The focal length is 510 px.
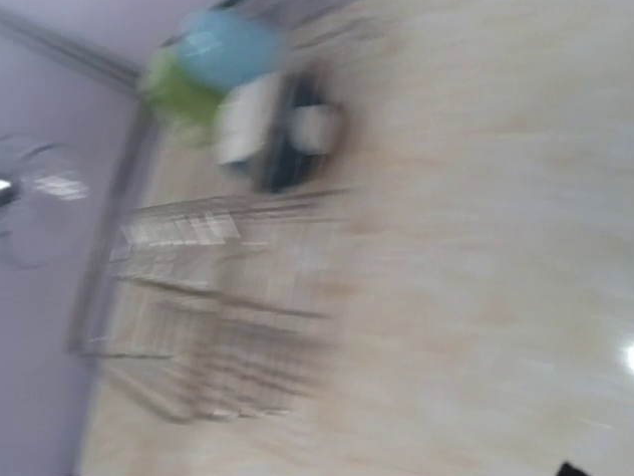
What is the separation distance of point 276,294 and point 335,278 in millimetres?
77

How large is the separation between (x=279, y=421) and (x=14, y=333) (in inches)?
20.56

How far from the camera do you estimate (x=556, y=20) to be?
1.084 feet

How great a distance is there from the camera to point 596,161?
28.1cm

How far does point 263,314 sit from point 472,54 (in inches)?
11.54

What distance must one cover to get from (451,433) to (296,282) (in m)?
0.204

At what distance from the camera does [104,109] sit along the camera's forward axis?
83.2 centimetres

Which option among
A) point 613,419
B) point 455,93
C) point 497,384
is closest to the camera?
point 613,419

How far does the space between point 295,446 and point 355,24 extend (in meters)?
0.416

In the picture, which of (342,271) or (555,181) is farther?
(342,271)

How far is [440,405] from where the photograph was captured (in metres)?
0.309

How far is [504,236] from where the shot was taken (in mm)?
314

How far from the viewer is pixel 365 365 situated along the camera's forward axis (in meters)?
0.366

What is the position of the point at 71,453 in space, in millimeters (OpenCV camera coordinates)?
(-399, 351, 749)

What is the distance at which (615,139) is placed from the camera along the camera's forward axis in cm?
27.5

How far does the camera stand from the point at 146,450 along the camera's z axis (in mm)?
564

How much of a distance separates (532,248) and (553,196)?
0.035 meters

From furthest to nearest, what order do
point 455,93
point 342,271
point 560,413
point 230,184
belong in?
1. point 230,184
2. point 342,271
3. point 455,93
4. point 560,413

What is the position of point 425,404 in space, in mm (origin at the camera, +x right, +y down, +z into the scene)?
(70, 107, 317)

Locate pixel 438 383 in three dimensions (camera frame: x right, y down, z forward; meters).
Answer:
(0.078, 0.092, 0.316)

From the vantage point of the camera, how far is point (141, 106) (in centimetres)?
87.8

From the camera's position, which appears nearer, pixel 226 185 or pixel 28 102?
pixel 226 185

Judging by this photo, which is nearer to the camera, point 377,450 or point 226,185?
point 377,450
